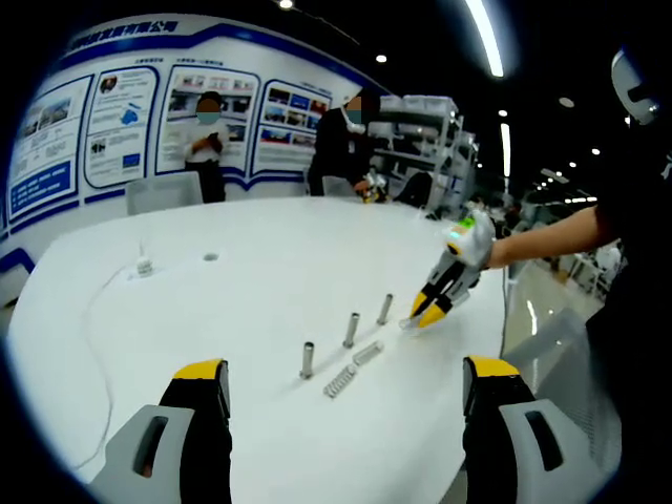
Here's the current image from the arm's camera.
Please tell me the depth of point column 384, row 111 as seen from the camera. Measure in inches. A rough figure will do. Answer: approx. 93 in
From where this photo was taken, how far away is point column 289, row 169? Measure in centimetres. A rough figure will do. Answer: approx. 240 cm
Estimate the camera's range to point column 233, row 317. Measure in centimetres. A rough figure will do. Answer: approx. 32 cm
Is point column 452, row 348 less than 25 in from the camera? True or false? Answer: true
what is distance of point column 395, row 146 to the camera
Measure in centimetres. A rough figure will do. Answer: approx. 224 cm
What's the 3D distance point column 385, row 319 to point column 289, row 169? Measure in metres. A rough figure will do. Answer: approx. 2.43 m
